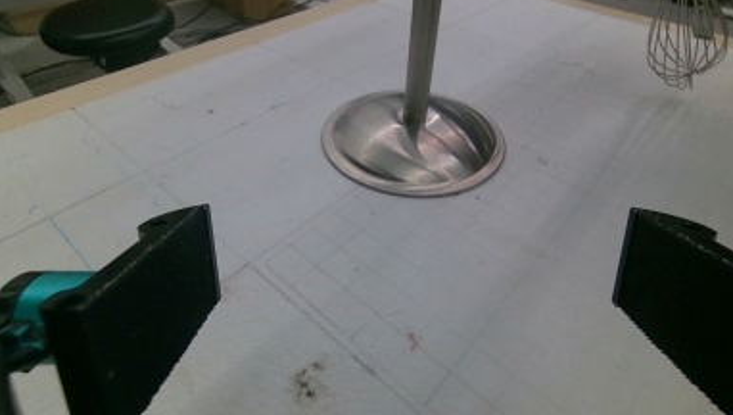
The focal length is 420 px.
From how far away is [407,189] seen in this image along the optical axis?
0.297 m

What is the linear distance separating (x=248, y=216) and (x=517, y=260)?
175 mm

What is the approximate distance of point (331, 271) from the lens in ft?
0.808

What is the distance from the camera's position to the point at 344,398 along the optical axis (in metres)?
0.191

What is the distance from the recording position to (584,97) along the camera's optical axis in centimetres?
41.6

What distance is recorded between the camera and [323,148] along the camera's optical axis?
0.334 meters

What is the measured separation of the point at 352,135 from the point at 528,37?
33.3 centimetres

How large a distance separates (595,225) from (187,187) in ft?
0.938

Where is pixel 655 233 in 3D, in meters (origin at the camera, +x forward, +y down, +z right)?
(0.069, 0.004, 0.049)

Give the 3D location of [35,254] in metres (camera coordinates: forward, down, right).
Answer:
(0.252, 0.028, -0.198)

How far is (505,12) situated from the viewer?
601 mm

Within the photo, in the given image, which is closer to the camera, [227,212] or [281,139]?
[227,212]

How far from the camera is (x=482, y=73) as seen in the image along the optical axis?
44.9cm

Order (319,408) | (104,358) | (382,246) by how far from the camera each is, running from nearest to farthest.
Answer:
1. (104,358)
2. (319,408)
3. (382,246)

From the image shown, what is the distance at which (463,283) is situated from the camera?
0.792 feet

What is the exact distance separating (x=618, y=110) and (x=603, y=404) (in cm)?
30.9

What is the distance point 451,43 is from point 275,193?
33.3 cm

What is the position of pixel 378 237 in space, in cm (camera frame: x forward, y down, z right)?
(26.7, 1.9, 0.8)

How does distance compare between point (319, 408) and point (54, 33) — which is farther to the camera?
point (54, 33)

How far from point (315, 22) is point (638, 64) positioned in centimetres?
40.2

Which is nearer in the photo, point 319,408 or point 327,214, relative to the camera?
point 319,408

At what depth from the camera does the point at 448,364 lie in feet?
0.670

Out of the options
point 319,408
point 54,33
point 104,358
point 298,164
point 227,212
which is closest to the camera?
point 104,358
